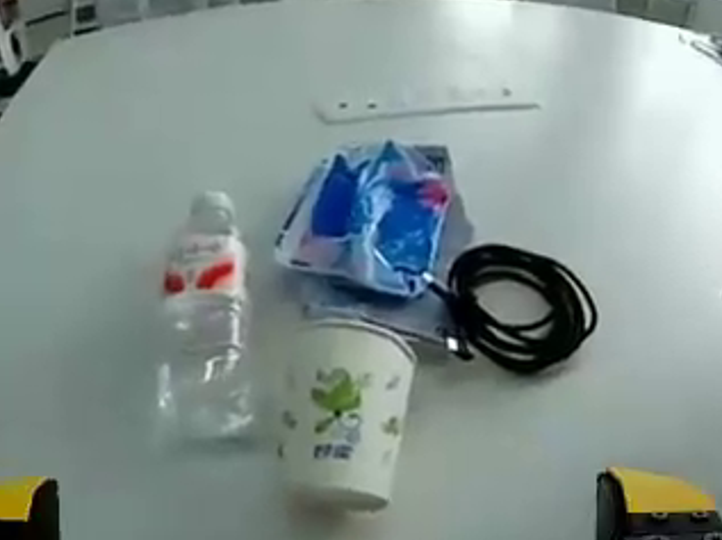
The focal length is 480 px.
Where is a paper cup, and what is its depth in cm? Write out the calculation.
Position in the image: (347, 379)
Opposite edges: (280, 403), (404, 423)
Size in the image = sqrt((404 - 280)**2 + (423 - 403)**2) = 126 px
True size ~ 5.9 cm
Depth = focal length * true size / size in the image = 480 * 5.9 / 126 = 22.5 cm
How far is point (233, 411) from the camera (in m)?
0.252
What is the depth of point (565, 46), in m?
0.778
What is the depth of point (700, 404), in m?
0.255
